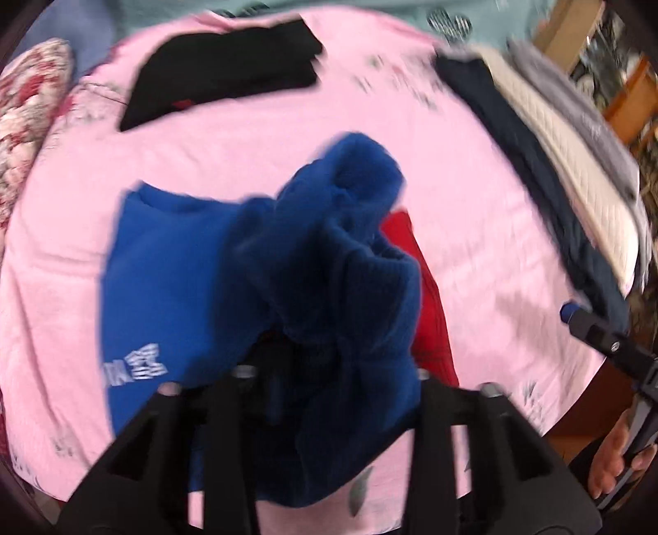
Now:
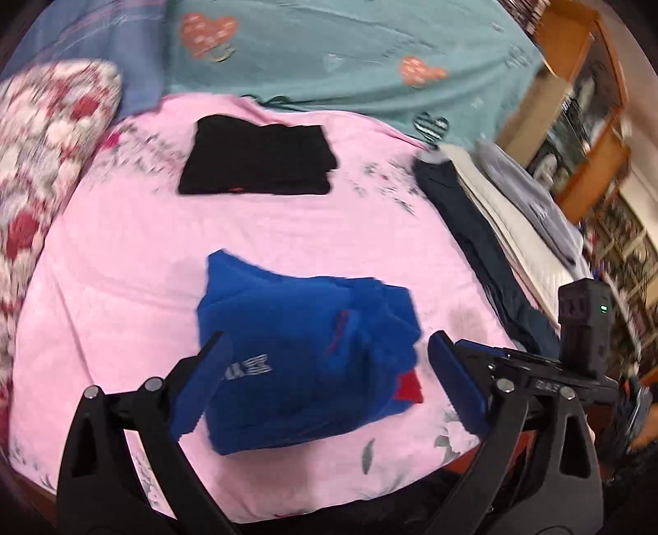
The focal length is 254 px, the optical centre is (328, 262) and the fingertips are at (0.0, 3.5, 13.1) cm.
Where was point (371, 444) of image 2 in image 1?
[367, 475]
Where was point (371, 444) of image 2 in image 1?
[367, 476]
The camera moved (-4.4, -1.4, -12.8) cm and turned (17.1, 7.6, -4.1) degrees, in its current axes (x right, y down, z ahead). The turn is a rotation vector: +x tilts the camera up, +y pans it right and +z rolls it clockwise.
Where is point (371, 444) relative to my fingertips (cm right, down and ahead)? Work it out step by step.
Same point in image 1: (367, 475)
Lens distortion: too large to triangulate
Depth ≈ 20.5 cm
Right of the camera ≈ 4.3 cm
Down from the camera ≈ 18.3 cm
Offset = (right, down, depth) - fingertips = (4.3, 18.3, 20.5) - (0.0, 3.5, 13.1) = (4.3, 14.8, 7.4) cm
Is that point where the fingertips would close? no
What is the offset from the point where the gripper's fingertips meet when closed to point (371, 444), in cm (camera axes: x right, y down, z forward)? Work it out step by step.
Same point in image 1: (367, 476)
Lens distortion: too large to triangulate
Depth ≈ 20.5 cm
Right of the camera ≈ 4.4 cm
Down from the camera ≈ 18.4 cm
Offset = (right, down, depth) - fingertips = (4.4, 18.4, 20.5) - (0.0, 3.5, 13.1) = (4.4, 14.9, 7.4) cm
Is that point where the fingertips would close? no
